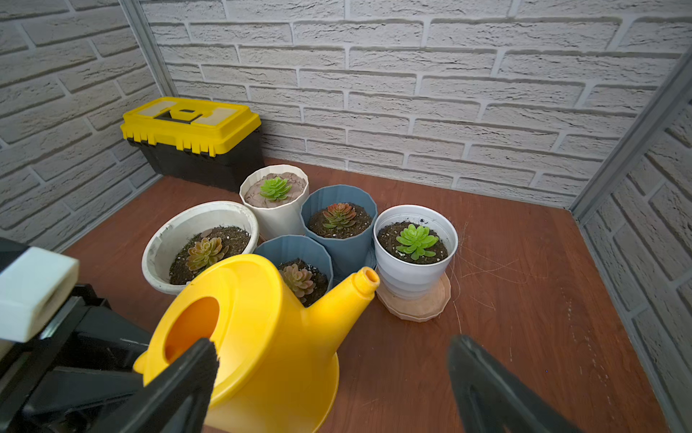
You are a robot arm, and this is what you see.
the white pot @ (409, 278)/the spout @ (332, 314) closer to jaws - the spout
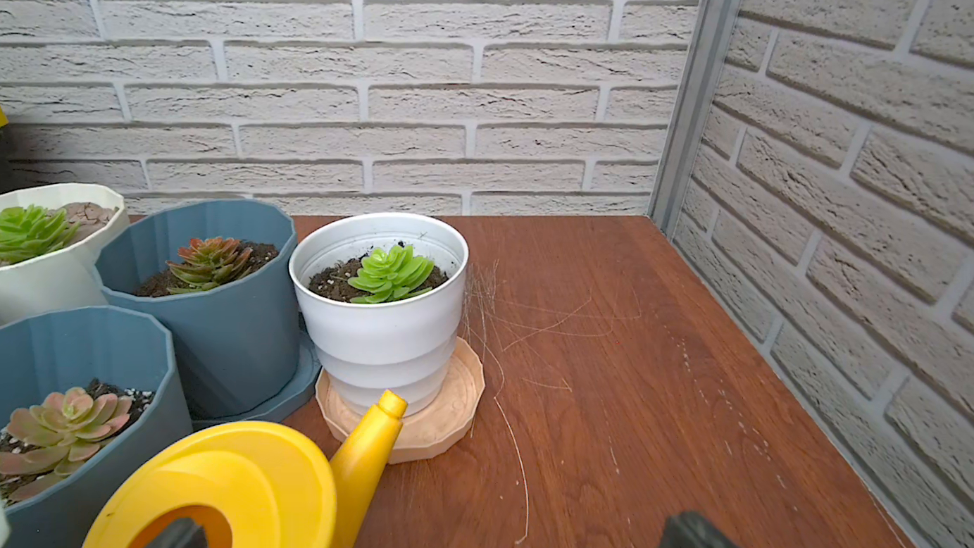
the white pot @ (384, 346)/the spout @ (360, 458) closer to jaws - the spout
